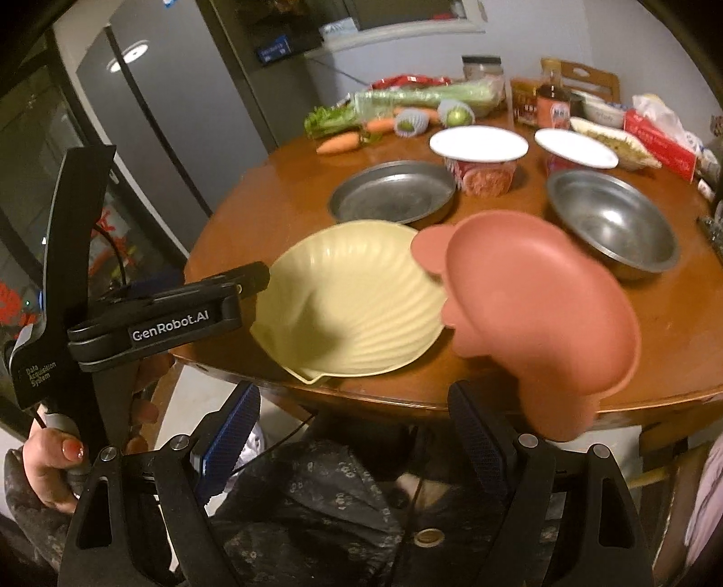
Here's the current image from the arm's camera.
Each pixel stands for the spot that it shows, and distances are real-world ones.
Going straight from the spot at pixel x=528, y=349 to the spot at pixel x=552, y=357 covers 1.8 centimetres.
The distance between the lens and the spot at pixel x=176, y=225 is 130.9 centimetres.
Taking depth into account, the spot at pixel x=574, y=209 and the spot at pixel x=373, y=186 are 23.2 centimetres apart.
